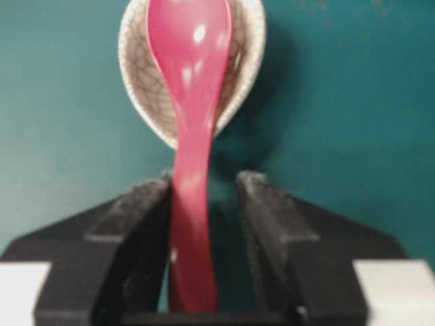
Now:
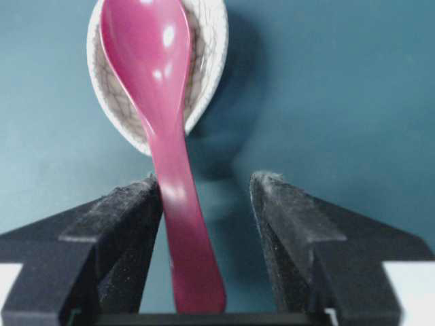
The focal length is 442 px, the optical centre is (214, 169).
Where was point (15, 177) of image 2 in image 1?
[32, 170]
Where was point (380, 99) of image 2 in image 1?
[415, 111]
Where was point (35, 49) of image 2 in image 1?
[62, 45]
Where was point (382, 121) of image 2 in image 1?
[417, 133]
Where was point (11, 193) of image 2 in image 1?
[26, 186]
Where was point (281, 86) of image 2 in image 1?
[313, 93]
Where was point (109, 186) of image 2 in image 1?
[130, 184]
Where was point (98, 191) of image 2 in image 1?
[117, 189]
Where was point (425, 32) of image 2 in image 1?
out of view
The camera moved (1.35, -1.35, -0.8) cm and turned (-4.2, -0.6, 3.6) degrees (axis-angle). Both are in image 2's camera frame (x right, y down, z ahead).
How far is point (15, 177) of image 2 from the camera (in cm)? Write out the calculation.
In image 1: (32, 170)
Lens distortion: small
With the camera's turn undone = (32, 170) rotated by (4.2, 0.6, -3.6) degrees = (37, 149)
Disparity in y = 149 − 177 = -28 px
Pixels from centre = 149 − 169 = -20 px
Depth = (focal length × move down − pixels from centre × move ahead) / disparity = (442 × (-1.35) − (-20) × (-0.8)) / (-28) = (-596.7 − 16) / (-28) = -612.7 / (-28) = 21.9 cm
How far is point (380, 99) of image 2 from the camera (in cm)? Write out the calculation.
In image 1: (415, 111)
Lens distortion: small
With the camera's turn undone = (415, 111) rotated by (4.2, 0.6, -3.6) degrees = (418, 64)
Disparity in x = 418 − 380 = 38 px
Pixels from centre = 418 − 214 = 204 px
Depth = (focal length × move right − pixels from centre × move ahead) / disparity = (442 × 1.35 − 204 × (-0.8)) / 38 = (596.7 − (-163.2)) / 38 = 759.9 / 38 = 20.0 cm
